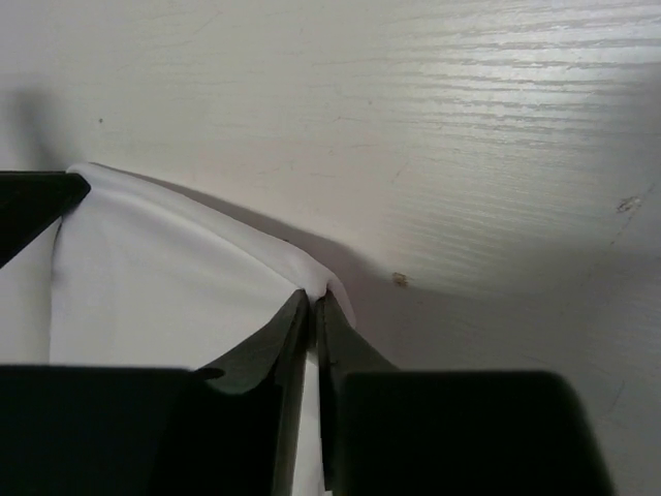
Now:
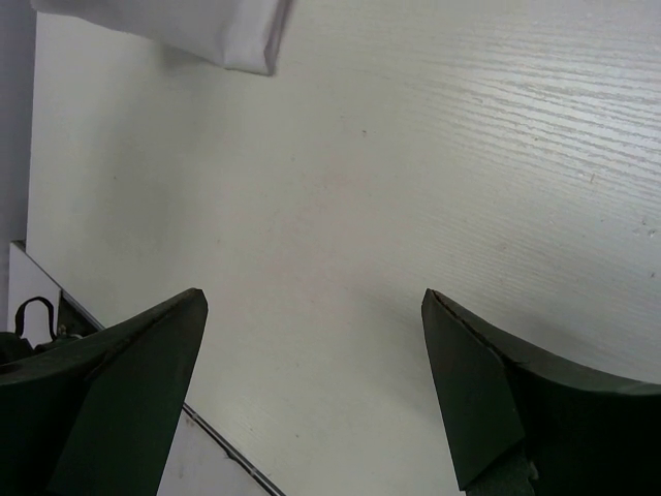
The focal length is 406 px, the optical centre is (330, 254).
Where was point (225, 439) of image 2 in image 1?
out of view
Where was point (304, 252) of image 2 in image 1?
out of view
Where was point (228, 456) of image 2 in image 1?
out of view
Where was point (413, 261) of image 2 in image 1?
out of view
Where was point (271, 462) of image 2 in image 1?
out of view
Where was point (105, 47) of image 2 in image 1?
out of view
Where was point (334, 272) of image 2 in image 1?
out of view
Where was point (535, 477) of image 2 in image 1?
on the gripper
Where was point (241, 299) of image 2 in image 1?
out of view
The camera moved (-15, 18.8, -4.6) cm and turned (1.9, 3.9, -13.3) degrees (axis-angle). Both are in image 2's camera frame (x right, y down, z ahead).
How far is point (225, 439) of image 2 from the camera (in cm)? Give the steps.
Match in image 1: out of view, so can't triangulate
Estimated depth ≈ 43.0 cm
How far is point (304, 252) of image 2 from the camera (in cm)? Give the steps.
Match in image 1: out of view, so can't triangulate
Estimated depth ≈ 34.5 cm
